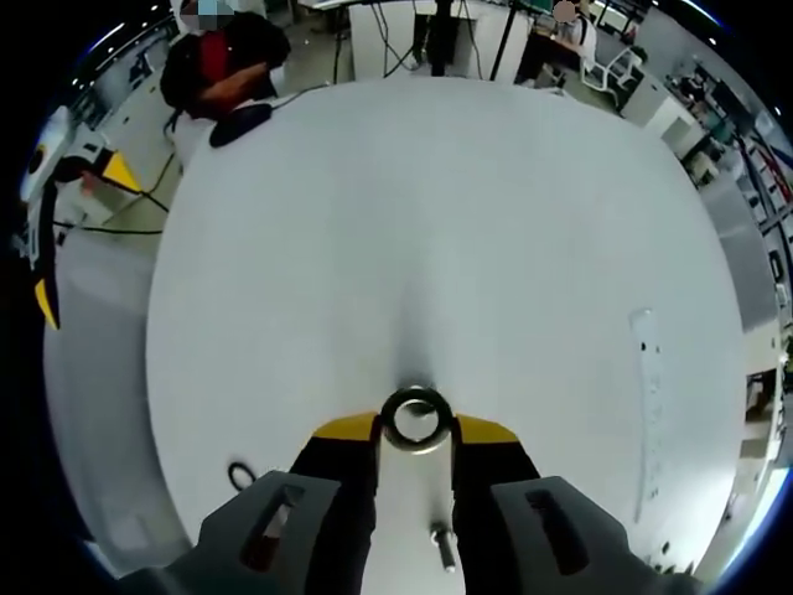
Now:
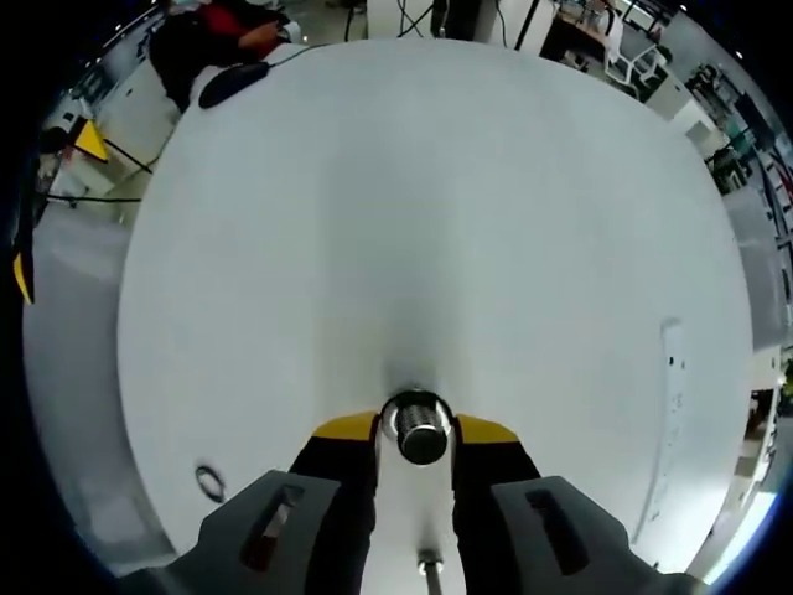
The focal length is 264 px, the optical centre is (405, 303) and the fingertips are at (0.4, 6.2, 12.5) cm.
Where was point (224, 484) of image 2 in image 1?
[255, 478]
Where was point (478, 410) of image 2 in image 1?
[476, 410]
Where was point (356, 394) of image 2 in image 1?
[361, 396]
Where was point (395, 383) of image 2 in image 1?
[396, 385]
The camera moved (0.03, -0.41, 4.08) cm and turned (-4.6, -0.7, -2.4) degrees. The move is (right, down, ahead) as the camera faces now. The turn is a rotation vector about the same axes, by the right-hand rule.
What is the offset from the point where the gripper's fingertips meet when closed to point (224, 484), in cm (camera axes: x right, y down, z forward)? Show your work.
In image 1: (255, 478)
Lens distortion: too large to triangulate
Estimated depth ≈ 13.1 cm
Right of the camera ≈ -14.2 cm
Down from the camera ≈ 14.1 cm
Offset = (right, down, depth) − fingertips = (-14.2, 14.1, 13.1) − (0.4, 6.2, 12.5) = (-14.6, 7.9, 0.6) cm
Between the fingers? no
